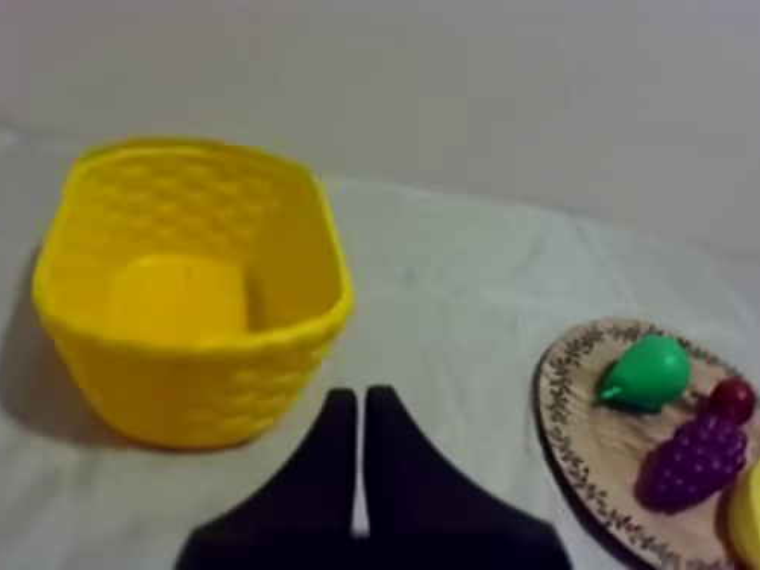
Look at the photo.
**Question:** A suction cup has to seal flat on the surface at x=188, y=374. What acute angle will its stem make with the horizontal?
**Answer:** approx. 8 degrees

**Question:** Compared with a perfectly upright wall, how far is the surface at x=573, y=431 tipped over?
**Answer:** approx. 84 degrees

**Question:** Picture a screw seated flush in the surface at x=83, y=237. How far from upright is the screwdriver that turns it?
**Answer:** approx. 83 degrees

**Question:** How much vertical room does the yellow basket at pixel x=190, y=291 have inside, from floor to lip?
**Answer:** approx. 114 millimeters

